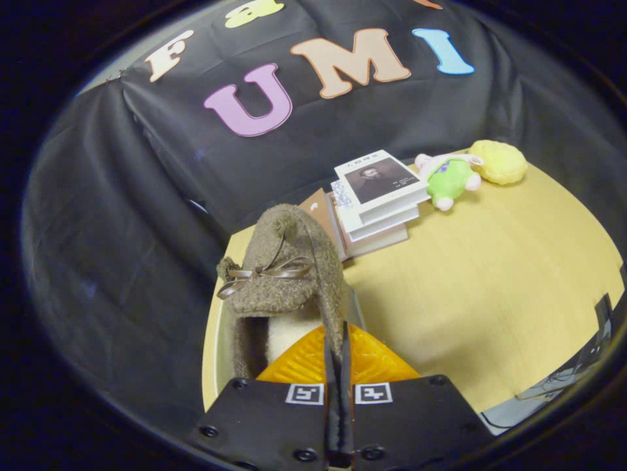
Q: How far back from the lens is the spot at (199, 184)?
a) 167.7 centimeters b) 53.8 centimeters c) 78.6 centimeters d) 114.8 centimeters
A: c
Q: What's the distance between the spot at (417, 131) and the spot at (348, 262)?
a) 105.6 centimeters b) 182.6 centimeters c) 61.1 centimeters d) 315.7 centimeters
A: c
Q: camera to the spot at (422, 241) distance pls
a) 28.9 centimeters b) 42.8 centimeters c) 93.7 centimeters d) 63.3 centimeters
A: b
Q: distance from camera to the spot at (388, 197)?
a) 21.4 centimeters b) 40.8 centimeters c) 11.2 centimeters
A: b
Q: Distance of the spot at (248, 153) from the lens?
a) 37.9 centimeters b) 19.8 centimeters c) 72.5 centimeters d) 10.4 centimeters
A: c
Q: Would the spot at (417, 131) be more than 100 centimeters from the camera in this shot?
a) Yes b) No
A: b
